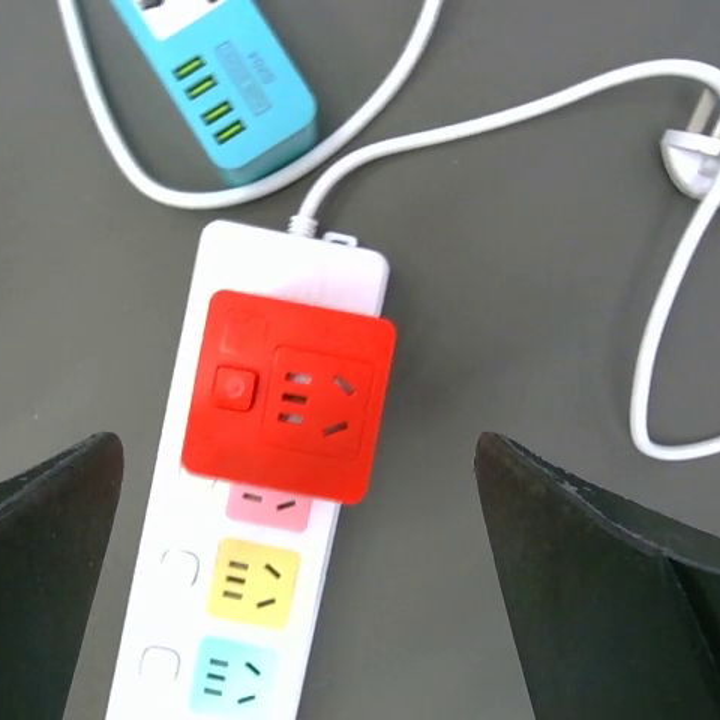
Hey, how wide's the red plug? Report lengths in mm. Tell me briefly.
Answer:
About 58 millimetres.
